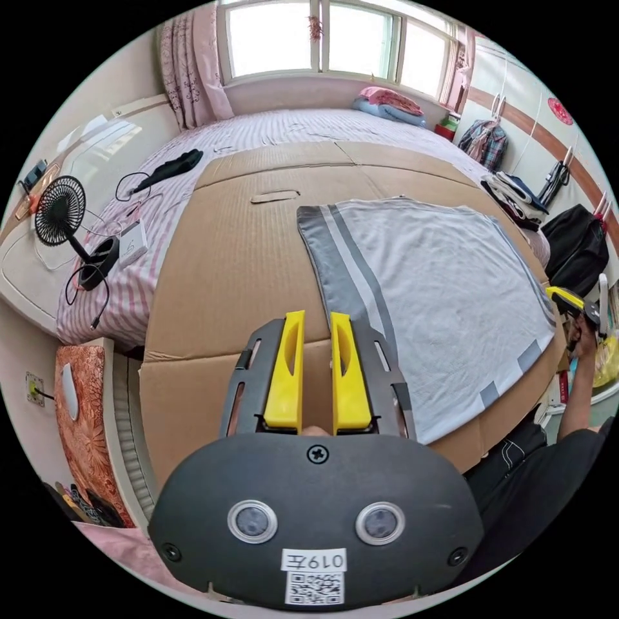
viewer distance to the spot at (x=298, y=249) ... 33.0 cm
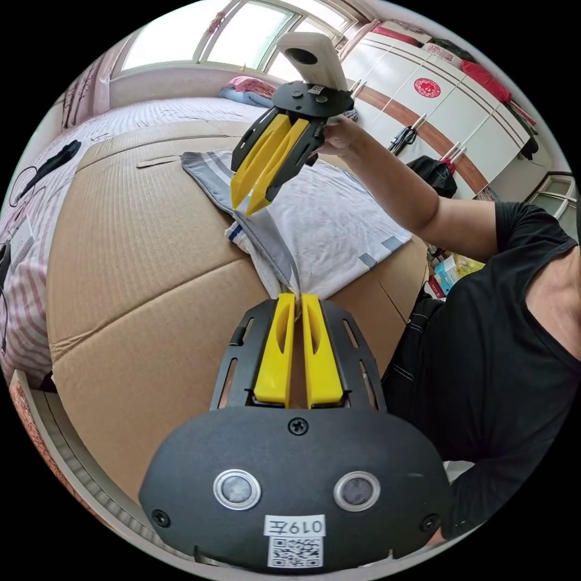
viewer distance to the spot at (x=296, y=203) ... 35.3 cm
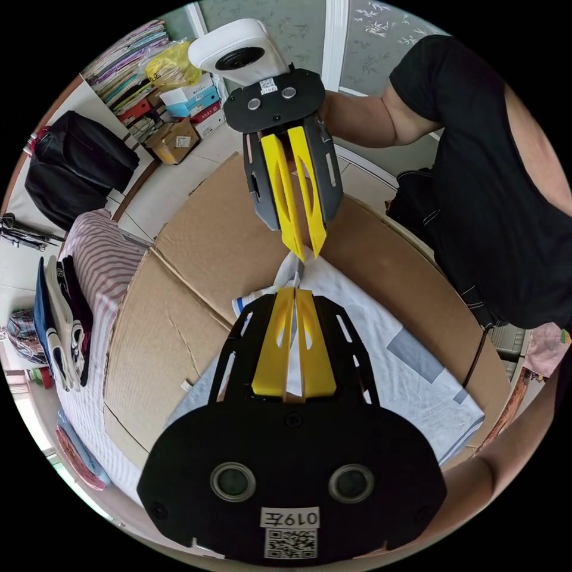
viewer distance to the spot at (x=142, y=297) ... 26.0 cm
